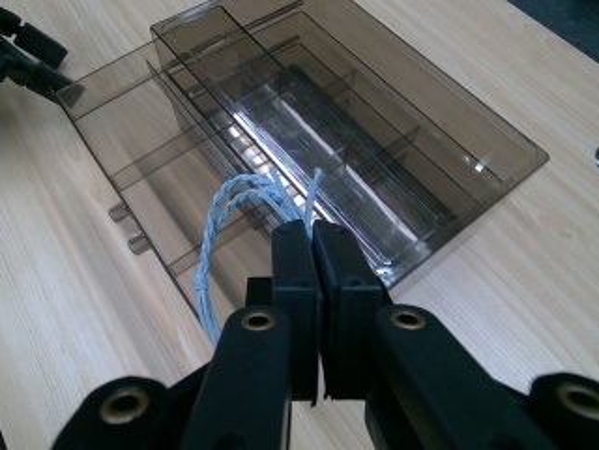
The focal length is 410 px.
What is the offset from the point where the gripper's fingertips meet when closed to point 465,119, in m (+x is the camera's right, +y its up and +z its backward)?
(0.108, 0.079, -0.165)

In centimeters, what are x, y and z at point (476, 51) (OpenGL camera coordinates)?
(18.2, 17.9, -43.0)

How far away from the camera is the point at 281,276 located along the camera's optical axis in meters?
0.081

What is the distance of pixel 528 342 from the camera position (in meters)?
0.301

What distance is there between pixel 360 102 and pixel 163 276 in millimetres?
214

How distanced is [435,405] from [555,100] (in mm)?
442

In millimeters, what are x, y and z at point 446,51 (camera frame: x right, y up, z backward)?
(151, 178, -427)

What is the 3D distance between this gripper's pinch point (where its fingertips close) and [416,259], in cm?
10.8

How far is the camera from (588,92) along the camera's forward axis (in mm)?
411

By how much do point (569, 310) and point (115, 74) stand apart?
36.9 centimetres

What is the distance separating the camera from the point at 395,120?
33.0cm

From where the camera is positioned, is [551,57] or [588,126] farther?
[551,57]

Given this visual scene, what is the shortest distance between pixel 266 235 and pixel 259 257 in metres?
0.020

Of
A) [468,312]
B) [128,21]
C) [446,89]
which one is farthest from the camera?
[128,21]

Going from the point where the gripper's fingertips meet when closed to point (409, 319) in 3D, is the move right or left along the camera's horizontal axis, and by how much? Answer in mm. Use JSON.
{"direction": "right", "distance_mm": 18}

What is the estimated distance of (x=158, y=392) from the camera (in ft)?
0.188

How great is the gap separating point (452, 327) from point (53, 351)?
0.285 meters

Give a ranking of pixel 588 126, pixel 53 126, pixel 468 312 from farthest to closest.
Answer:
pixel 588 126 → pixel 53 126 → pixel 468 312

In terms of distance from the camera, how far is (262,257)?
31.3 cm

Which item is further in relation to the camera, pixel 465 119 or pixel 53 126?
pixel 53 126

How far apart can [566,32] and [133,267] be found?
1.794 meters

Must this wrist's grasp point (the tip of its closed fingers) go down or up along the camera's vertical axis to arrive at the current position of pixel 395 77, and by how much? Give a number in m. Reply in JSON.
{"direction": "up", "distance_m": 0.117}

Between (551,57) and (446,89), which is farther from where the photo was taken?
(551,57)

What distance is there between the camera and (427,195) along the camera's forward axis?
33.3 centimetres

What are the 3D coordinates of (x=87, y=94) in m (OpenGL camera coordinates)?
(-0.143, 0.088, -0.264)

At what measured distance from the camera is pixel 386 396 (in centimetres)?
7.2

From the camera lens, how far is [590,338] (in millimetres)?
305
